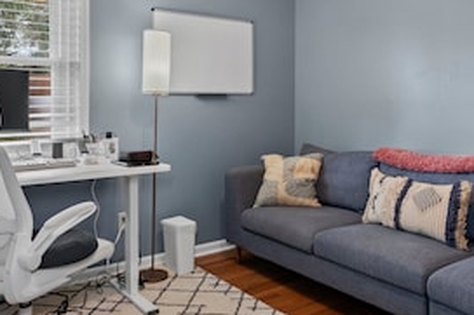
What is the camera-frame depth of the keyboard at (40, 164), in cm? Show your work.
Opposite edges: (13, 166), (75, 161)
Physical size parallel to the image plane ~ 36.6 cm
Size in pixels = sqrt((75 - 13)**2 + (166 - 161)**2) = 62 px
Focal length ~ 490 px
Depth = focal length * physical size / size in pixels = 490 * 36.6 / 62 = 289.3 cm
